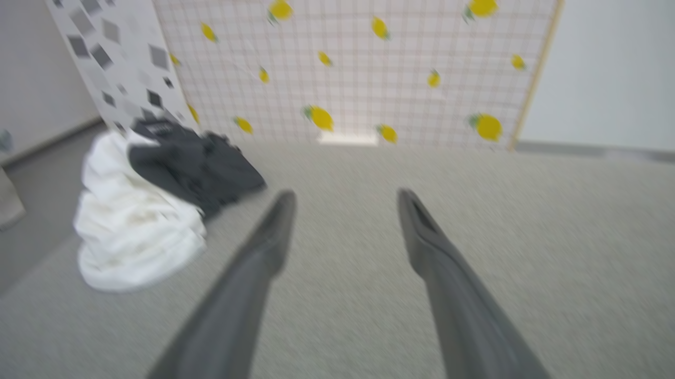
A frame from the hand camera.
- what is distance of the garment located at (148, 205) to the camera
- 27.1 cm
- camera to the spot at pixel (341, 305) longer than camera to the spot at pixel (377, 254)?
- no
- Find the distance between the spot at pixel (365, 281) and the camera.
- 24.1 cm
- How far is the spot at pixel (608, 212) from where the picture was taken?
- 29.3 cm
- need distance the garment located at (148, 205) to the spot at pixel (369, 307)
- 24.6 cm
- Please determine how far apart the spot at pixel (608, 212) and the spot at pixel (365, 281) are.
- 30.4 cm
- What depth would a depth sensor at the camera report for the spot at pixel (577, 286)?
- 22.0 cm
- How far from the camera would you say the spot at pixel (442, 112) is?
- 84.6 cm
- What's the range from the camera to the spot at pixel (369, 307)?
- 22.2 cm
